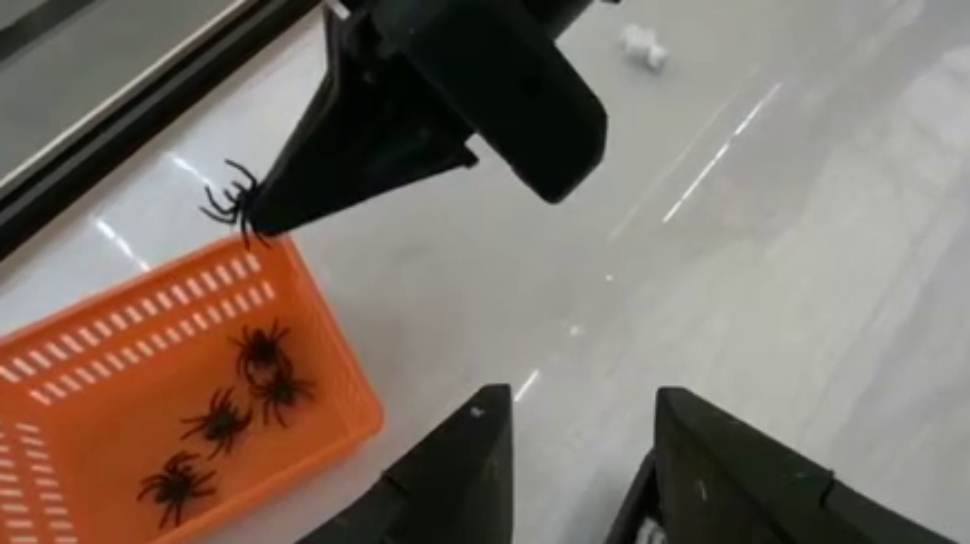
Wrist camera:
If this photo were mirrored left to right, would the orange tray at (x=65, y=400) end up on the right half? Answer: yes
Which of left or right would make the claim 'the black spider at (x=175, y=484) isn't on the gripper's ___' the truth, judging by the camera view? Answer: right
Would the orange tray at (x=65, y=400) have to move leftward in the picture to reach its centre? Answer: no
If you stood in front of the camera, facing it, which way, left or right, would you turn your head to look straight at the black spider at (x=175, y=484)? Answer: right
